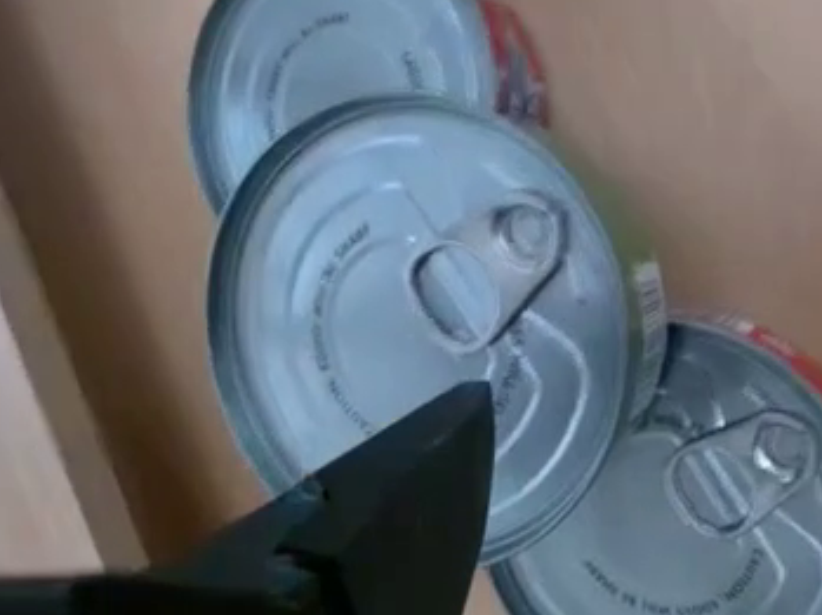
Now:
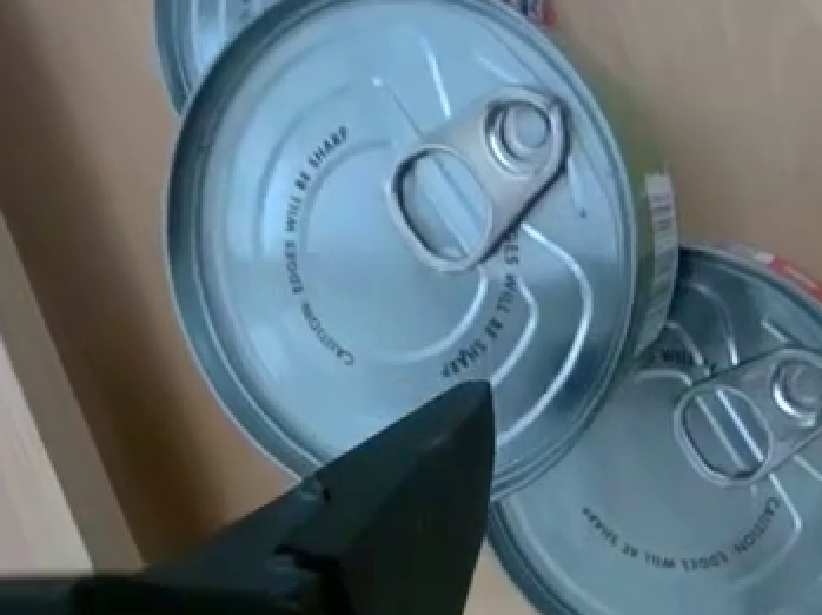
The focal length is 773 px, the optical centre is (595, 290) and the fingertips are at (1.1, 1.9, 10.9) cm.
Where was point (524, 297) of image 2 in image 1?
[529, 375]
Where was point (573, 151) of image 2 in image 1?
[571, 248]
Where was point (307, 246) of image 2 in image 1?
[333, 329]
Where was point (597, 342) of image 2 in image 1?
[594, 415]
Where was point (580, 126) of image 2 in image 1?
[577, 225]
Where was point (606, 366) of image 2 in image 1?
[603, 435]
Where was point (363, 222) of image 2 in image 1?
[384, 308]
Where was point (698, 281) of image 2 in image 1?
[685, 352]
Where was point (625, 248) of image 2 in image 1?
[618, 333]
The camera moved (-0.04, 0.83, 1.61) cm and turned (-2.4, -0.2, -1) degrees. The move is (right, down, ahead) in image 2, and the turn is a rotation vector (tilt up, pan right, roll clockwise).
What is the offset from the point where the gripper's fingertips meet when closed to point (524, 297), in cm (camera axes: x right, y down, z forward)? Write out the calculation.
Same point in image 1: (529, 375)
Lens distortion: small
With the camera's turn undone = (529, 375) rotated by (2.4, 0.2, 1) degrees = (531, 341)
Disparity in y = 341 - 297 = 44 px
Pixels from centre = 341 - 290 = 51 px
Depth = (focal length * move down - pixels from centre * move ahead) / disparity = (773 * 0.83 - 51 * 1.61) / 44 = (641.59 - 82.11) / 44 = 559.48 / 44 = 12.7 cm
Right of the camera = (x - centre x) * depth / focal length = (524 - 595) * 12.7 / 773 = -1.2 cm
Down from the camera = (y - centre y) * depth / focal length = (297 - 290) * 12.7 / 773 = 0.1 cm
Offset = (right, down, depth) - fingertips = (-1.2, 0.1, 12.7) - (1.1, 1.9, 10.9) = (-2.3, -1.8, 1.8) cm
Between the fingers? no
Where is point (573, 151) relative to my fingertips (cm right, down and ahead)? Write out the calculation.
Same point in image 1: (571, 248)
Lens distortion: small
With the camera's turn undone = (571, 248) rotated by (2.4, 0.2, 1) degrees = (575, 215)
Disparity in y = 215 - 151 = 64 px
Pixels from centre = 215 - 290 = -75 px
Depth = (focal length * move down - pixels from centre * move ahead) / disparity = (773 * 0.83 - (-75) * 1.61) / 64 = (641.59 - (-120.75)) / 64 = 762.34 / 64 = 11.9 cm
Right of the camera = (x - centre x) * depth / focal length = (573 - 595) * 11.9 / 773 = -0.3 cm
Down from the camera = (y - centre y) * depth / focal length = (151 - 290) * 11.9 / 773 = -2.1 cm
Offset = (right, down, depth) - fingertips = (-0.3, -2.1, 11.9) - (1.1, 1.9, 10.9) = (-1.4, -4.0, 1.0) cm
Between the fingers? no
